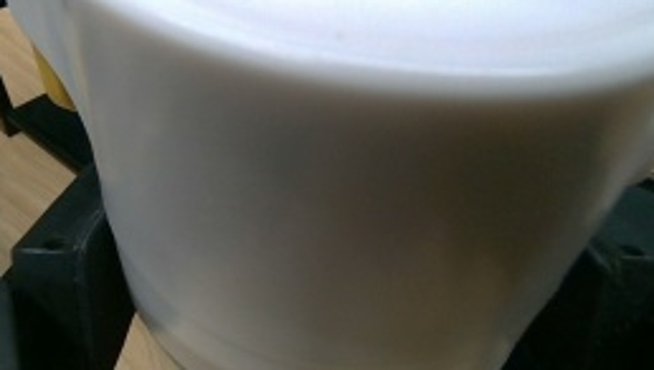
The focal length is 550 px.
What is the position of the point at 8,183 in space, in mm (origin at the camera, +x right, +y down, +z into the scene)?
(-178, 0, 291)

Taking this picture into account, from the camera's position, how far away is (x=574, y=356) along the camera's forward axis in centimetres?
7.8

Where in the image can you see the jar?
(363,138)

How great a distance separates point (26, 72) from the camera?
0.38 meters

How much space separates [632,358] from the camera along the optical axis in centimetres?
7.7

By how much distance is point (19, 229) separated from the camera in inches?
10.47

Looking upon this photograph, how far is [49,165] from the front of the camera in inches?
11.86

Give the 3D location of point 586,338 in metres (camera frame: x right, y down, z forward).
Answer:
(0.033, 0.019, 0.076)

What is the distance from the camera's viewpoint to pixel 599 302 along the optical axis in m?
0.07

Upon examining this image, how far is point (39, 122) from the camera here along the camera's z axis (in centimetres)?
31.3

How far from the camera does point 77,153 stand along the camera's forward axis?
29.4 centimetres
